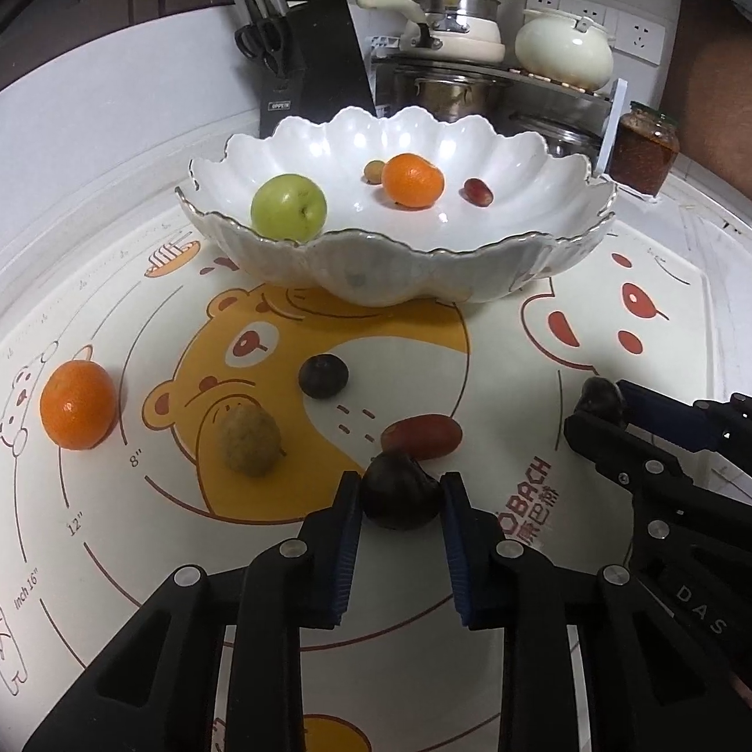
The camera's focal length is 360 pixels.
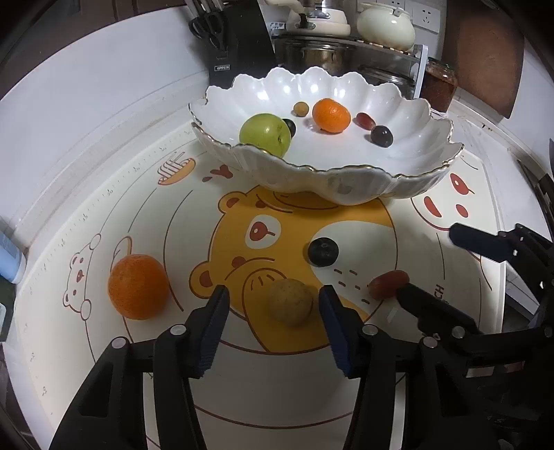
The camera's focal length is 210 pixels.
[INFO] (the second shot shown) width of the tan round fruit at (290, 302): 3 centimeters
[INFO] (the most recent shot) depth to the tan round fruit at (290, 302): 11 centimeters
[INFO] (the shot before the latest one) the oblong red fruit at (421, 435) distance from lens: 13 centimeters
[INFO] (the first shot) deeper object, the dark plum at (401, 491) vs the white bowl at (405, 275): the white bowl
